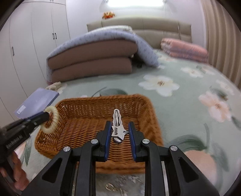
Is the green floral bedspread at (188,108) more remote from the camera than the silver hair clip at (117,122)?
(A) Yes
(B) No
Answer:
(A)
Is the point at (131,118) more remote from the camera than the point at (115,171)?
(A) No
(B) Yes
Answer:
(B)
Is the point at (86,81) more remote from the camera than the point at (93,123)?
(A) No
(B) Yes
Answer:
(B)
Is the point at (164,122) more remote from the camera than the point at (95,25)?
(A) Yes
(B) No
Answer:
(B)
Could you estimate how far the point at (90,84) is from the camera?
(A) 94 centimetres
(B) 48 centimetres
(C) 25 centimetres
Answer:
(B)
